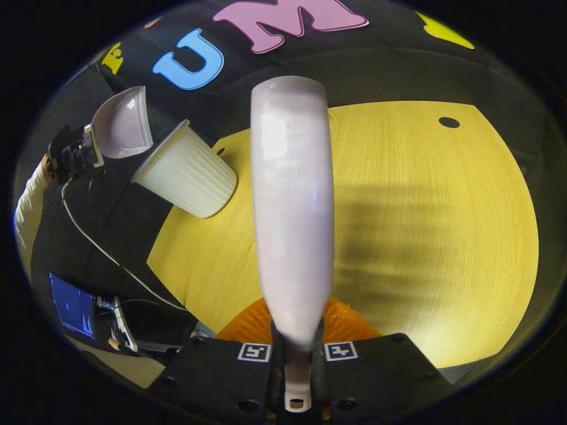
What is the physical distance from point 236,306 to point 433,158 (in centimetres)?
46.7

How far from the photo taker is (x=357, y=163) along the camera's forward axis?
32.6 cm

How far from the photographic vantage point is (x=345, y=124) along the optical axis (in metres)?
0.409

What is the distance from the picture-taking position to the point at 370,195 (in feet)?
0.918

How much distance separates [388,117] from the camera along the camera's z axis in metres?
0.346

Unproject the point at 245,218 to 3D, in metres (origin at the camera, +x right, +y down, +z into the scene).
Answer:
(-0.084, 0.015, 0.416)

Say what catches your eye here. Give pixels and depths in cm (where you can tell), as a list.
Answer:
- white sleeve (28,206)
- small broom (293,200)
- bench (432,236): 19.4 cm

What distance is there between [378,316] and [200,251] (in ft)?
1.401

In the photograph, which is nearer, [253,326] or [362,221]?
[253,326]

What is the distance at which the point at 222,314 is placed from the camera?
30.7cm

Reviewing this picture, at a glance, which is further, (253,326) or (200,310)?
(200,310)

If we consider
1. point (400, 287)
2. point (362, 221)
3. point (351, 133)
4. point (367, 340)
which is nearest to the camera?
point (367, 340)

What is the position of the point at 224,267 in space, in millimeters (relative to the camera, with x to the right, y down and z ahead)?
(-127, 130, 372)

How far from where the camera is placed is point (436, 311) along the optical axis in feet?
0.459

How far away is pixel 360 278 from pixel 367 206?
4.87 inches

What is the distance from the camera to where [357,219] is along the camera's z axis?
27.1 cm

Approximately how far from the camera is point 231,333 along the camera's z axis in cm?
8.0

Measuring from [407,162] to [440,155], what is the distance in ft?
0.235
